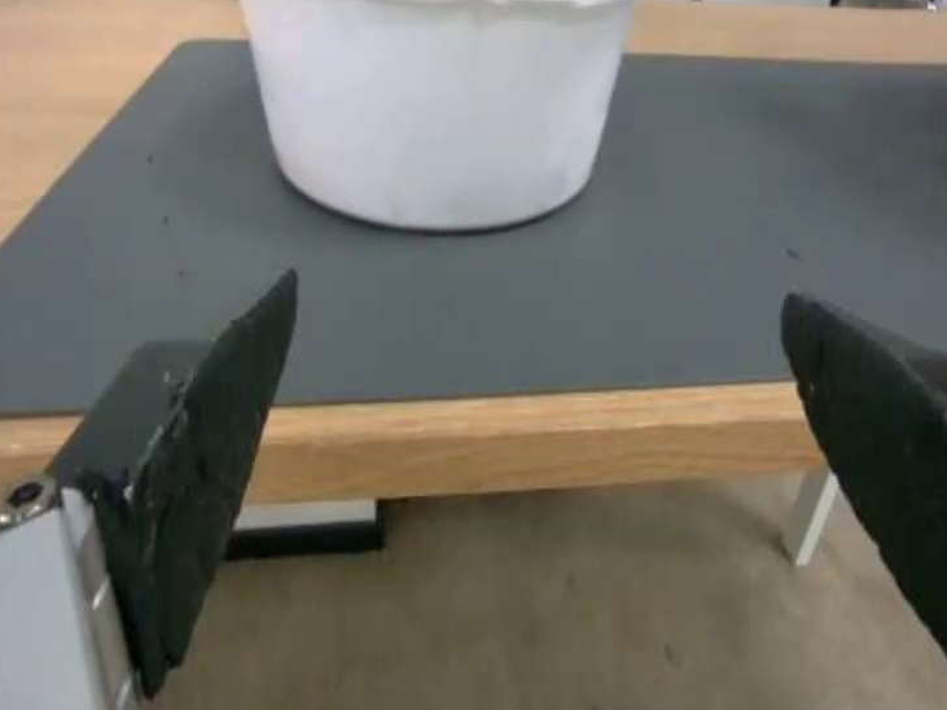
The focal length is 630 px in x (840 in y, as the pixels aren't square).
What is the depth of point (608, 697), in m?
1.030
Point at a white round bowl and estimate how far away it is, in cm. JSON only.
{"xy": [438, 52], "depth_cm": 28.3}
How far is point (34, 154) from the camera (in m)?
0.377
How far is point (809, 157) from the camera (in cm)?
44.3
